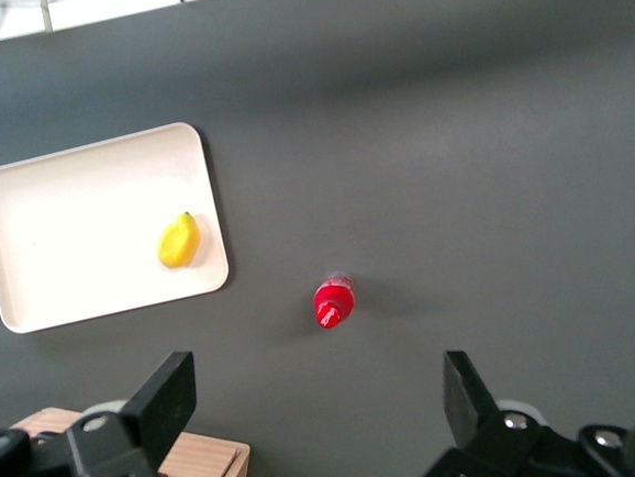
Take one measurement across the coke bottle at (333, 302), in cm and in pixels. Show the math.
Real span ≈ 5.4 cm
Edges: (313, 302), (354, 302)
Span in the image = 354 − 313 = 41 px
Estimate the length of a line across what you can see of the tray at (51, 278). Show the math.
Real span ≈ 27.1 cm
Edges: (82, 146), (119, 311)
Span in the image = √((119 − 82)² + (311 − 146)²) = 169 px
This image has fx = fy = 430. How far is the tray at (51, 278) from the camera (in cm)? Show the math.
Depth = focal length × real span / span in the image = 430 × 27.1 / 169 = 69.0 cm
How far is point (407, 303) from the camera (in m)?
0.651
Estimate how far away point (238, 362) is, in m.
0.661
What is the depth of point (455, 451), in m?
0.078
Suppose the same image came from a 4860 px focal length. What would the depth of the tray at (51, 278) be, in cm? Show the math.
Depth = focal length × real span / span in the image = 4860 × 27.1 / 169 = 779.3 cm
